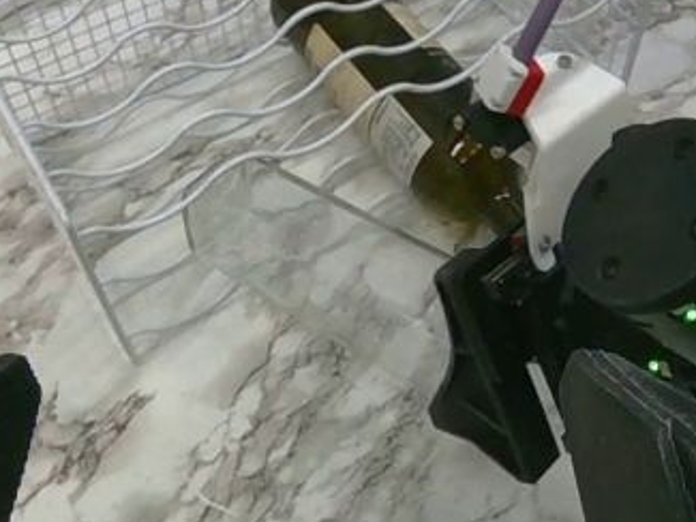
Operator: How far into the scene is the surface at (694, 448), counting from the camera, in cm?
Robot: 10.0
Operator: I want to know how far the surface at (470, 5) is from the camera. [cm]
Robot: 70.7
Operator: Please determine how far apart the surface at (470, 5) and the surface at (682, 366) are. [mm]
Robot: 455
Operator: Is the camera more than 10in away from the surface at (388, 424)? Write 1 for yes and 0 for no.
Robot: 1
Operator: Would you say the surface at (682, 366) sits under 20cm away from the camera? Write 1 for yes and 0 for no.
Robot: 0
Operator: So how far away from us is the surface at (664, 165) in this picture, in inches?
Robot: 10.0
